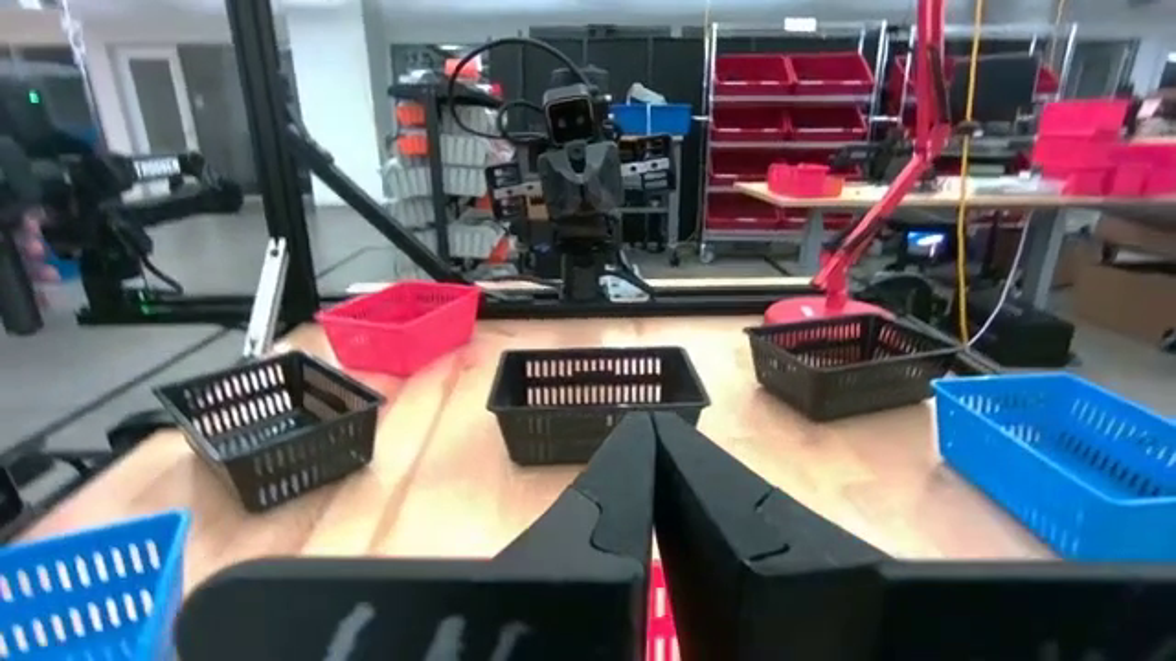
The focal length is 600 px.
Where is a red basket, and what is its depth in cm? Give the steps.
Location: (370, 331)
Edge pixels: (335, 353), (478, 303)
Size in pixels = √((478 − 335)² + (353 − 303)²) = 151 px
Physical size ≈ 15.6 cm
Distance = focal length × physical size ÷ size in pixels = 600 × 15.6 ÷ 151 = 62.0 cm
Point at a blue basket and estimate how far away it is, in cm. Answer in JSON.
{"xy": [1072, 480], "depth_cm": 31.3}
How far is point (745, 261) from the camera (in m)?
4.090
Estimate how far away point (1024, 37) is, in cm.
412.9
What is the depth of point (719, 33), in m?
4.304
